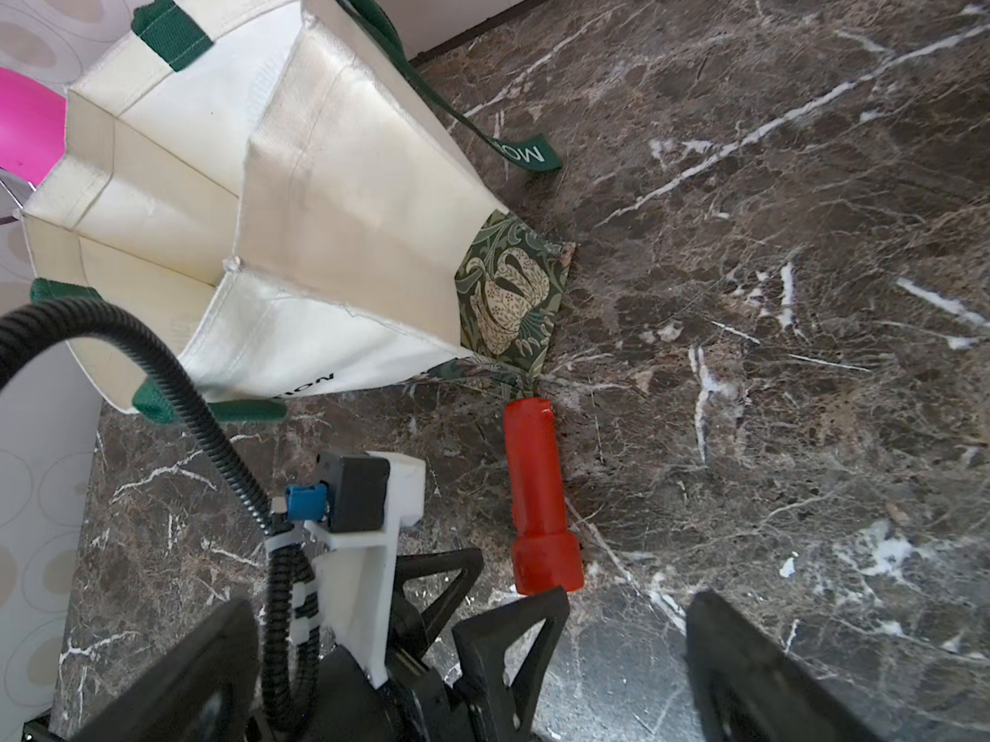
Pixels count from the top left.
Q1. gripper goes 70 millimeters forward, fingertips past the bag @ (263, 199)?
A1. No.

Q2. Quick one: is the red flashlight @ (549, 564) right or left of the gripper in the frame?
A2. Right.

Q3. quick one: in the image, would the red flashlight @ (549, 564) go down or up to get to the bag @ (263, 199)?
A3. Up.

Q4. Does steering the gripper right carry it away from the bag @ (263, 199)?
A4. Yes.

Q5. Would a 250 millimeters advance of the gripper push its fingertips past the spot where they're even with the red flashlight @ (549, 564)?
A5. Yes.

